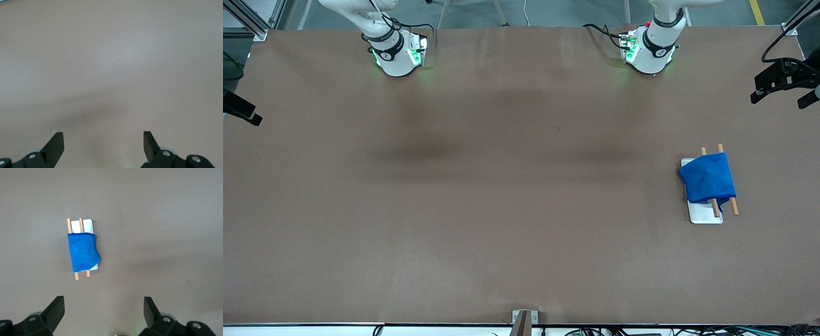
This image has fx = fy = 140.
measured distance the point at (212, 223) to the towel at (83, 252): 63 cm
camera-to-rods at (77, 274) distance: 55 cm
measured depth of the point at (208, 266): 68 cm
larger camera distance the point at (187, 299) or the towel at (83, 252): The point at (187, 299)
